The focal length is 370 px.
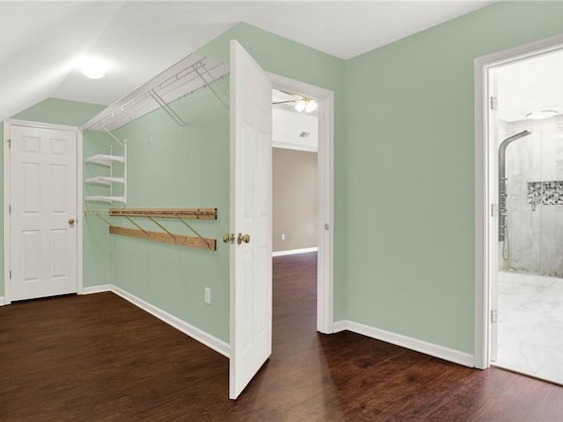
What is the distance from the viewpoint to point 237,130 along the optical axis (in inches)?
84.4

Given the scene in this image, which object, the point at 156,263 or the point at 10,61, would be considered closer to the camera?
the point at 10,61

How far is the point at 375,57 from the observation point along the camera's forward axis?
10.3 ft

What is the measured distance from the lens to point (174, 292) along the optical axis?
350cm

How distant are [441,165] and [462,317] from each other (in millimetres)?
1083

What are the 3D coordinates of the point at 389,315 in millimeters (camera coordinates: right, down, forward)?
(880, 857, 3056)

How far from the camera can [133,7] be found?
7.88 feet

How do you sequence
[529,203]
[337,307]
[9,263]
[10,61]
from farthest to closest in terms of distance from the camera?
1. [529,203]
2. [9,263]
3. [337,307]
4. [10,61]

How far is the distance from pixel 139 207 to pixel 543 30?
3905 mm

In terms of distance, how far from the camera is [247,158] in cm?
231

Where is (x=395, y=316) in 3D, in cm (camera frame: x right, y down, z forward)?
(92, 85, 301)

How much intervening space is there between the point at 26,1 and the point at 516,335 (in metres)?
4.01

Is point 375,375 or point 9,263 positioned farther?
point 9,263

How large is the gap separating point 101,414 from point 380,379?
1.65 meters

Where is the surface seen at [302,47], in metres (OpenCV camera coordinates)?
(0.17, -1.33, 3.02)

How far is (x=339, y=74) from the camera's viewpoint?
3336 mm

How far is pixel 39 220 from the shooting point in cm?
455

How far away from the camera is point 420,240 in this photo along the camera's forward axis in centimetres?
284

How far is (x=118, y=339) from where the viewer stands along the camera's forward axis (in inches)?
125

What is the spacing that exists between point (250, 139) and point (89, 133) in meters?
3.50

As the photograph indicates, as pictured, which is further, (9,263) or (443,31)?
(9,263)

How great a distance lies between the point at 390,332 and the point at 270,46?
245 centimetres

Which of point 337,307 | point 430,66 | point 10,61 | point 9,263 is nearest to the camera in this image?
point 10,61
